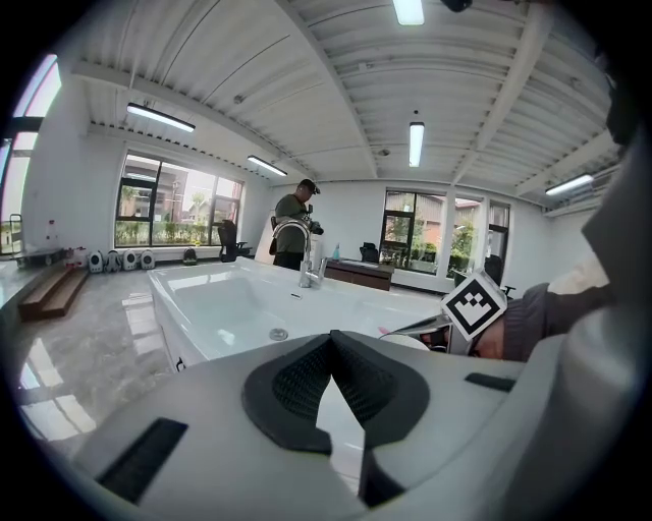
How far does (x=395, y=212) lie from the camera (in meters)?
3.595

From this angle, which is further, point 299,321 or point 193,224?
point 193,224

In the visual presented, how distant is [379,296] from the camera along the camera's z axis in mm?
529

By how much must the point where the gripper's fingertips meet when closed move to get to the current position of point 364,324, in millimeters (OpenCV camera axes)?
(112, 158, 362)

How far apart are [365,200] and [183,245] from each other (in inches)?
184.75

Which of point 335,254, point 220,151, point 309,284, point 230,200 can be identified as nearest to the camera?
point 309,284

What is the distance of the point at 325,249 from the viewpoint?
13.892 feet

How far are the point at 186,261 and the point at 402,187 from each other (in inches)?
210.32

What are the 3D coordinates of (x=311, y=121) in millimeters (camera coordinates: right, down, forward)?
(-245, -2096, 1863)

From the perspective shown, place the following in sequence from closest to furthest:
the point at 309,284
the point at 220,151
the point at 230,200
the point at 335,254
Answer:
the point at 309,284 → the point at 335,254 → the point at 220,151 → the point at 230,200

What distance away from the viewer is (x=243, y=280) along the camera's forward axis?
2.152 ft

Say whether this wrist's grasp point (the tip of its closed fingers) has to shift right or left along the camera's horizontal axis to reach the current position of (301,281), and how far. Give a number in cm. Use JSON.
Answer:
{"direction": "left", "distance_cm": 11.3}

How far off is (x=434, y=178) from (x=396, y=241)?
174.6 cm

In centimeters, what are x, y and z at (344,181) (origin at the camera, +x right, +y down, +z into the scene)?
(47.0, -210.1, 386.6)

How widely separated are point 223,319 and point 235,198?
4.546 meters

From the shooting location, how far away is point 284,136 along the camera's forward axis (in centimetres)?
229.2

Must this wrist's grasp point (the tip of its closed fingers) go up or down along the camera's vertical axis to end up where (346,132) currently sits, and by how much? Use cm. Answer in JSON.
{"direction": "up", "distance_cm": 211.8}

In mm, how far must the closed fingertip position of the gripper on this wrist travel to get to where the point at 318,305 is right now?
445

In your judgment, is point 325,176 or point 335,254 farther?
point 325,176

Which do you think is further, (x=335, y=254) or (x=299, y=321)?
(x=335, y=254)

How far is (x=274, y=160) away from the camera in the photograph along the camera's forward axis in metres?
3.036

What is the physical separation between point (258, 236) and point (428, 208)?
195.41 inches

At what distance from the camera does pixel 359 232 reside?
3.859 m

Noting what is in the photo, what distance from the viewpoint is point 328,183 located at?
4.040 m

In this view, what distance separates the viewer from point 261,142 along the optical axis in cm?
232.5

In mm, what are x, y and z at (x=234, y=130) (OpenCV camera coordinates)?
(-1480, -2067, 1807)

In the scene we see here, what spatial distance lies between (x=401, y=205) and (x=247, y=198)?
14.127ft
